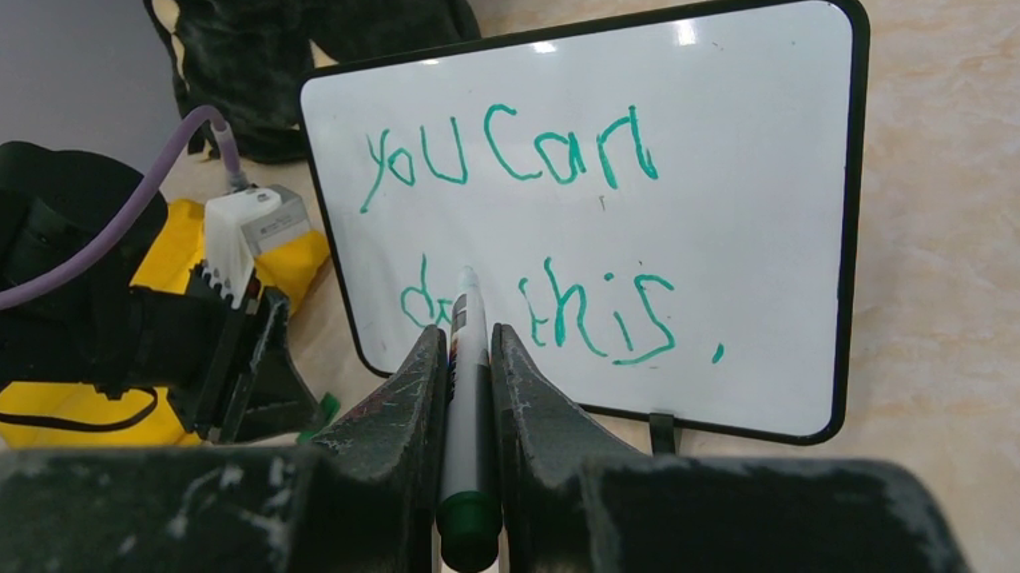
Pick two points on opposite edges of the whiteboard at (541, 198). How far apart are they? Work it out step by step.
Actual span ≈ 29.5 cm
Opposite edges: (318, 186), (855, 217)
Apparent span = √((855 - 318)² + (217 - 186)²) = 538 px
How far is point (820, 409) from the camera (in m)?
0.280
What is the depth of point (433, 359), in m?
0.114
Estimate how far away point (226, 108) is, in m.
0.575
